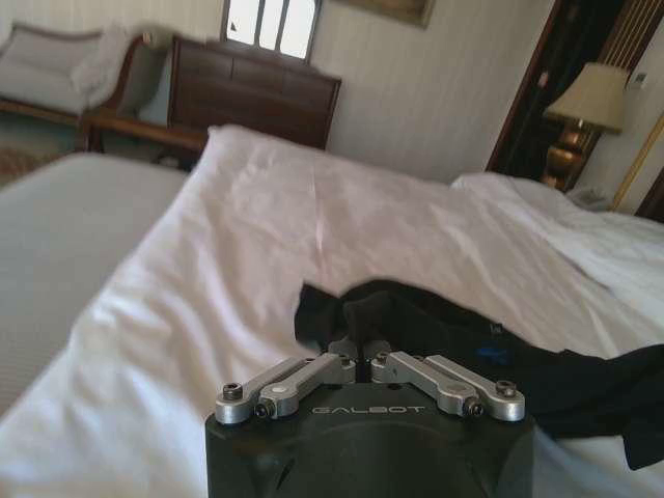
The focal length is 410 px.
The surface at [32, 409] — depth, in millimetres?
361mm.

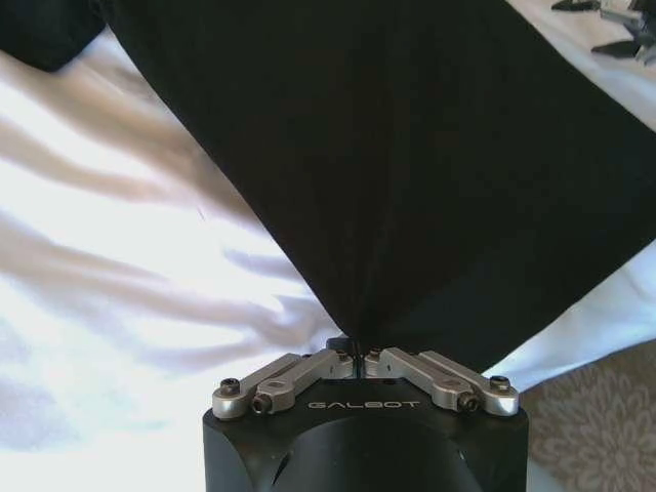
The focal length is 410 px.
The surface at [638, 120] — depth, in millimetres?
504mm.

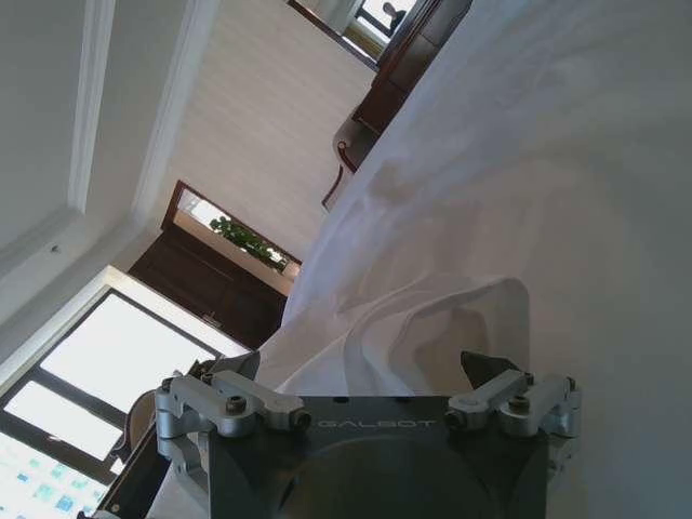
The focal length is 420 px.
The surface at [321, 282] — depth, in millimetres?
555mm.

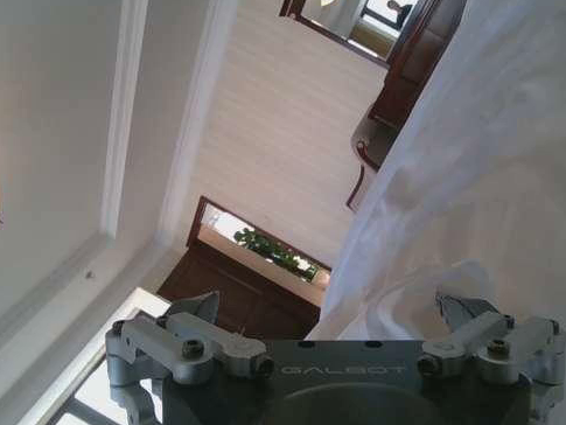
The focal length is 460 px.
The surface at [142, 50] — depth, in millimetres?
3235mm.

